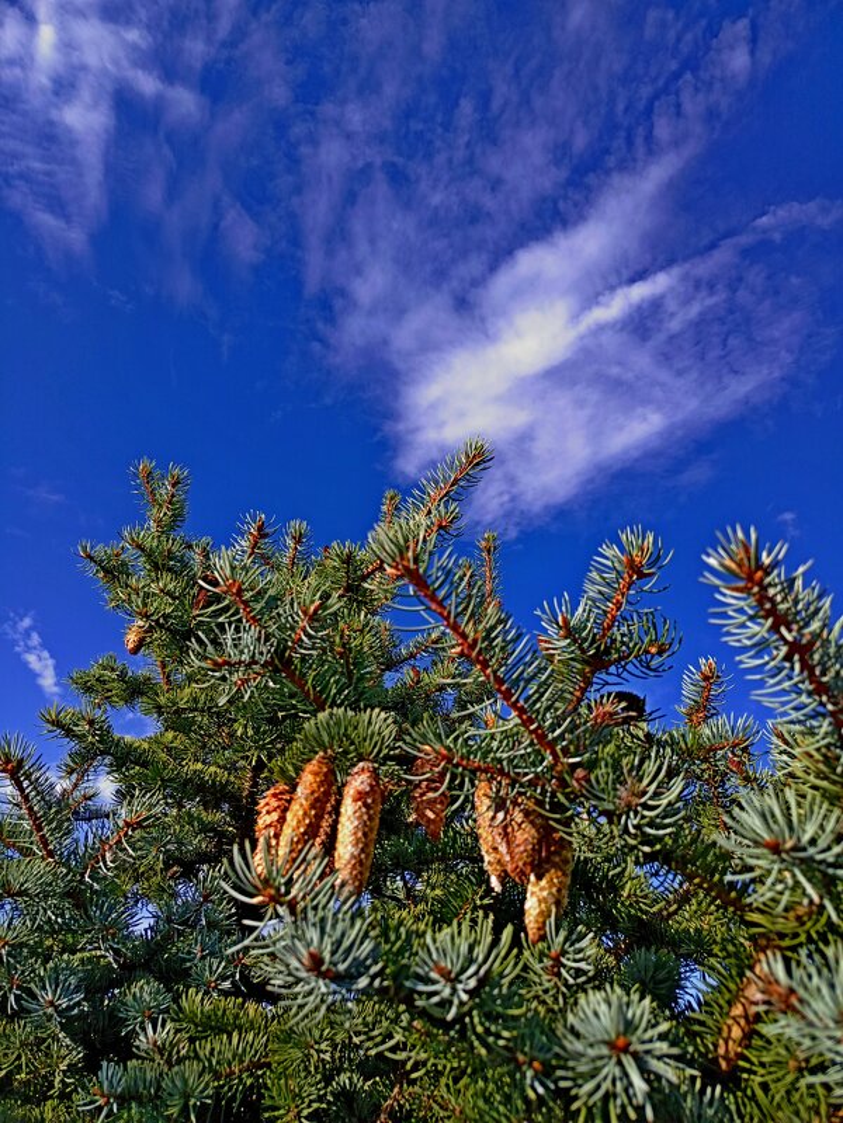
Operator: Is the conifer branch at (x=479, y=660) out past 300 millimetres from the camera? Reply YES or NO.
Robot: YES.
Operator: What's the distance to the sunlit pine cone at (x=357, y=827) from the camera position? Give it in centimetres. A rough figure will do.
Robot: It's 47 centimetres away.
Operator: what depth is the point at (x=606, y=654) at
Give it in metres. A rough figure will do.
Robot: Somewhere near 0.55 metres.
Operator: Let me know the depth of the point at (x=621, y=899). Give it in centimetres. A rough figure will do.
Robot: 67 centimetres or so.
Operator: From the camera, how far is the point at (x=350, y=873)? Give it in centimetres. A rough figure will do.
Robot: Close to 46 centimetres.
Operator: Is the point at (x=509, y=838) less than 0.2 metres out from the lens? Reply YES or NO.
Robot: NO.
